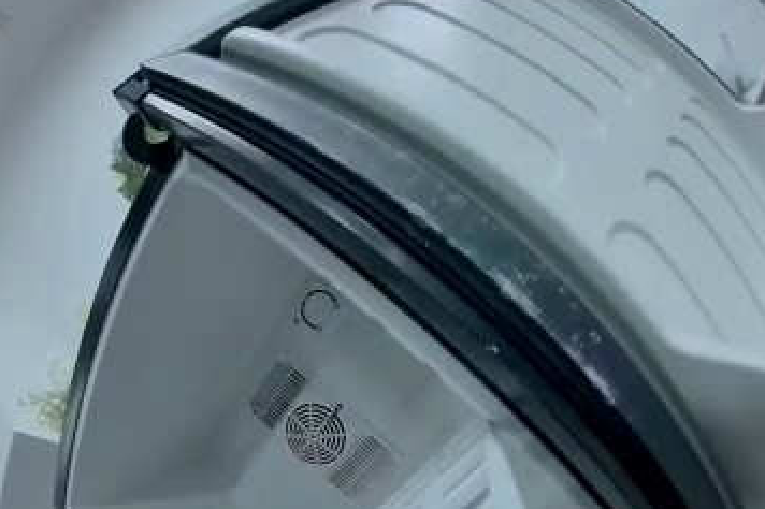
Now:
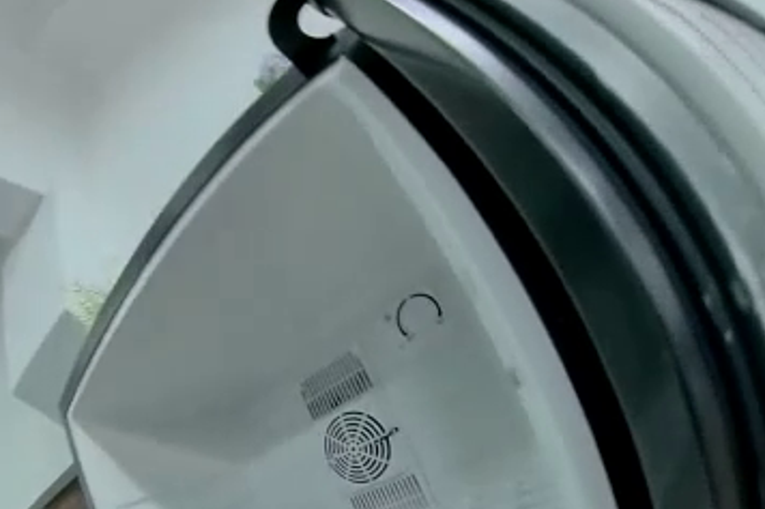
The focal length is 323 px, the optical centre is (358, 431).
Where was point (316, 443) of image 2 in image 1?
[282, 445]
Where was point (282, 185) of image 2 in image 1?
[175, 256]
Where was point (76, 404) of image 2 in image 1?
[70, 496]
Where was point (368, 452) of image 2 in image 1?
[325, 433]
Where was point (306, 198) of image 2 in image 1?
[195, 257]
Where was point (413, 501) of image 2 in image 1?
[379, 457]
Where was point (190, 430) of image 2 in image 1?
[173, 481]
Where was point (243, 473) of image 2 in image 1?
[233, 499]
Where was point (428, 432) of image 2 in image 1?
[365, 396]
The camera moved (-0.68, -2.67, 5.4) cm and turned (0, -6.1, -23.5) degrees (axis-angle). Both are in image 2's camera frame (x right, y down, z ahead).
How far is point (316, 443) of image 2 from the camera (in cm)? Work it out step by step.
In image 1: (282, 445)
Lens distortion: small
Corrected for the turn = (282, 445) rotated by (0, 6.1, 23.5) degrees = (317, 421)
Parallax in y = 421 - 443 = -22 px
Pixels from centre = 421 - 431 = -10 px
Depth = (focal length × move down - pixels from centre × move ahead) / parallax = (323 × (-2.67) - (-10) × 5.4) / (-22) = (-862.41 - (-54)) / (-22) = -808.41 / (-22) = 36.7 cm
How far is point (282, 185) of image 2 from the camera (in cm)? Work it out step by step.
In image 1: (175, 256)
Lens distortion: too large to triangulate
Estimated depth ≈ 14.3 cm
